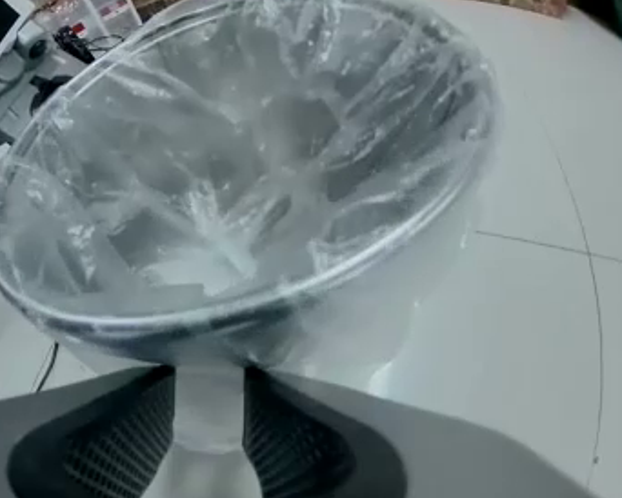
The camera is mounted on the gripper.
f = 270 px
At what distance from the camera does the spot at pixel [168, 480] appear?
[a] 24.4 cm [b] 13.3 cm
[a] 24.4 cm

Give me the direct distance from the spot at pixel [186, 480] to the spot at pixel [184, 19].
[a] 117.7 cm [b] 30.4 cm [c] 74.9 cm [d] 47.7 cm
[d] 47.7 cm

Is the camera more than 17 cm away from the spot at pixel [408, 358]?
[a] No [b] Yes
[b] Yes

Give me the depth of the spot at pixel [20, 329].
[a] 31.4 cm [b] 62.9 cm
[a] 31.4 cm

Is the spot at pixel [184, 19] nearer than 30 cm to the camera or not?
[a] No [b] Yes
[b] Yes

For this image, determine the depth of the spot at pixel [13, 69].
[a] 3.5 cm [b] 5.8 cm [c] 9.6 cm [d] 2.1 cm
[c] 9.6 cm

